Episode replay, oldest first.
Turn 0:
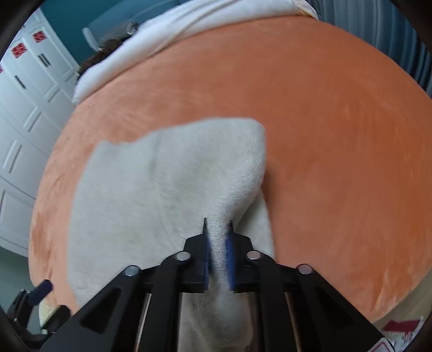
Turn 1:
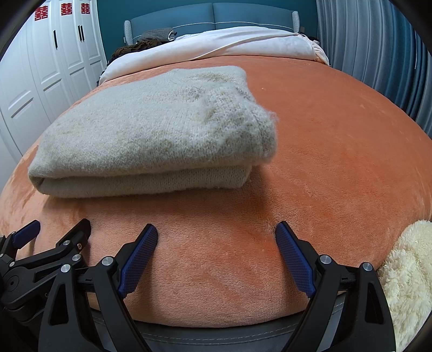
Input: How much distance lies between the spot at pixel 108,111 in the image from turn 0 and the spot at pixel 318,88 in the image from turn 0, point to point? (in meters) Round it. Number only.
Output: 0.58
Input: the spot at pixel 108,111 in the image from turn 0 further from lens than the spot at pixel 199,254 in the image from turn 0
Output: yes
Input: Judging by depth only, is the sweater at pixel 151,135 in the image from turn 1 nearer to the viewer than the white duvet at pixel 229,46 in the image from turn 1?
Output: yes
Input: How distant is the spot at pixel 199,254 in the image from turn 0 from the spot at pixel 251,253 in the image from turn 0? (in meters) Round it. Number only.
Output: 0.03
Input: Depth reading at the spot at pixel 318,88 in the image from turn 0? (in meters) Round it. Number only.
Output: 0.23
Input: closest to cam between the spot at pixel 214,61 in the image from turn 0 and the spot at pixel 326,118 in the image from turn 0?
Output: spot at pixel 326,118 in the image from turn 0
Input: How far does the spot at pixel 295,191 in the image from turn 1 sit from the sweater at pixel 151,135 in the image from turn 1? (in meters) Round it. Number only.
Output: 0.11
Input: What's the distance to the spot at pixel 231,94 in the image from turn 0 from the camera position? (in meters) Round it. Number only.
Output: 0.27
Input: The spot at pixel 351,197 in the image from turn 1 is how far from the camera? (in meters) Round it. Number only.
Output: 0.11
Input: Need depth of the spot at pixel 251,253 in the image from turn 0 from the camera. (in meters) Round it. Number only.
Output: 0.08
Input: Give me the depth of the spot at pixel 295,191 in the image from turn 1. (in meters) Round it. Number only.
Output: 0.12
